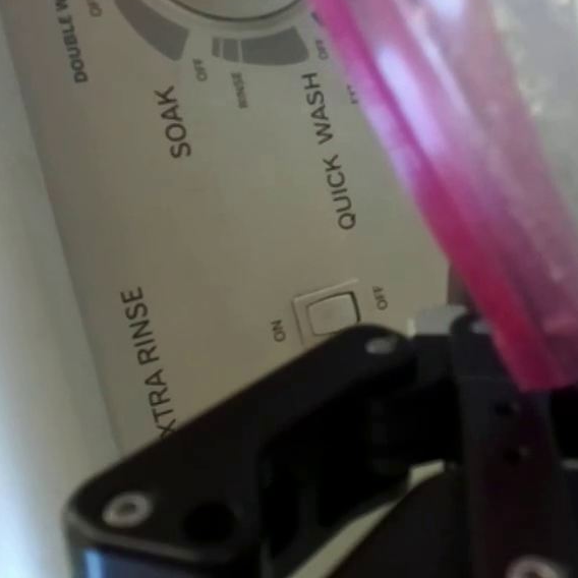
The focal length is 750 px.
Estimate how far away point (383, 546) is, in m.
0.083
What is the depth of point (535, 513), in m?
0.076
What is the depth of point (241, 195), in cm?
21.1
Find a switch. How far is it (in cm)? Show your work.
Pixel: (333, 311)
Edges: (309, 322), (357, 306)
Span in the image = sqrt((357 - 309)**2 + (322 - 306)**2) = 51 px
Actual span ~ 1.5 cm
Distance from the camera = focal length * actual span / span in the image = 750 * 1.5 / 51 = 22.1 cm
